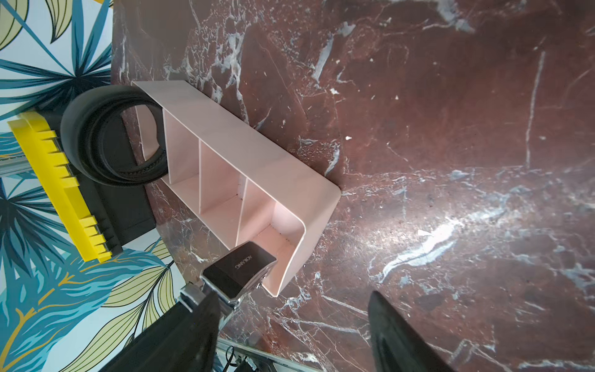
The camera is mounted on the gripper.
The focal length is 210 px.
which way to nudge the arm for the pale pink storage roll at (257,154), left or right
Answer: left
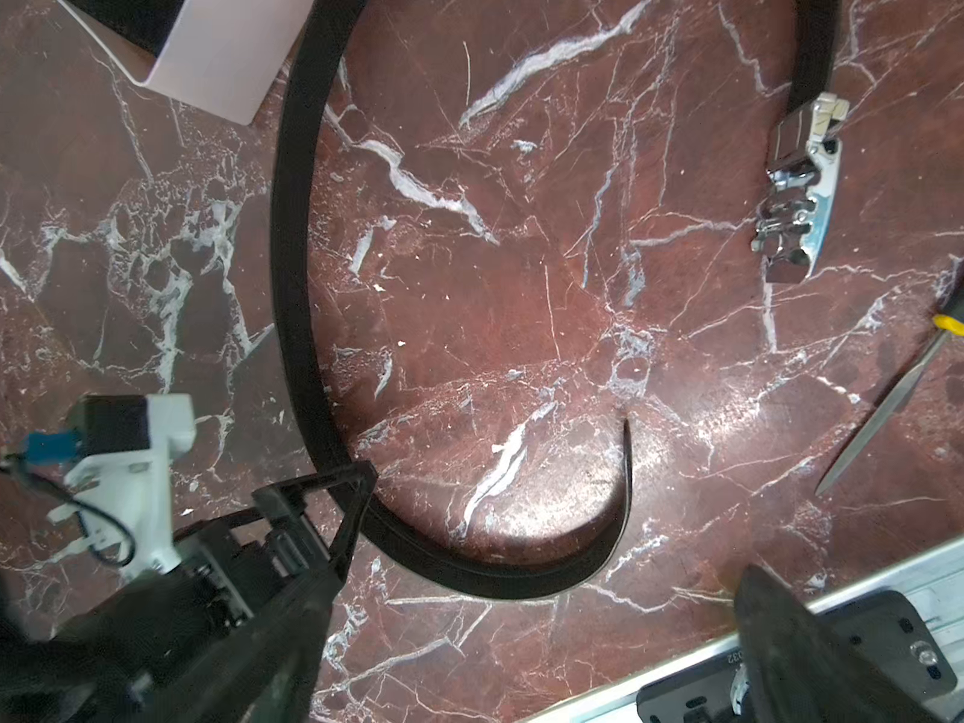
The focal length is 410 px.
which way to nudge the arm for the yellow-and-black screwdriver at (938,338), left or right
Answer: right
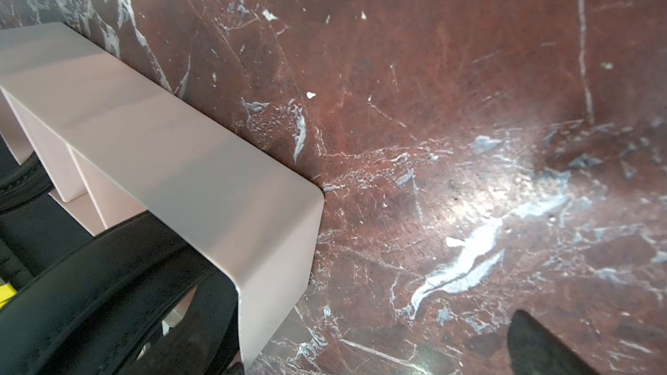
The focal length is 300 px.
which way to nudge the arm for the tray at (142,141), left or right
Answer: left
